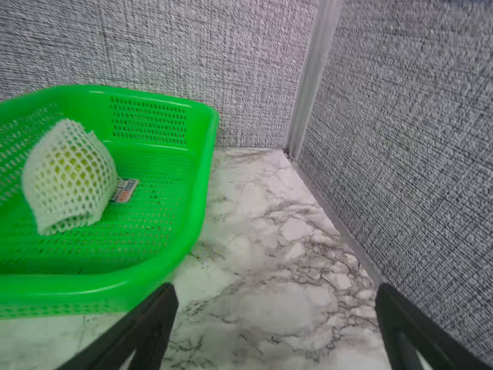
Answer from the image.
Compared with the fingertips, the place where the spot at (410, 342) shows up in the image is lower.
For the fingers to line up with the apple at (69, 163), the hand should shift 9.6 inches to the left.
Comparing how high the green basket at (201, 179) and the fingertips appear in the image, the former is higher.
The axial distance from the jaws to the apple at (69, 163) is 6.3 inches.
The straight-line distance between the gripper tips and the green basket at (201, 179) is 6.6 inches.
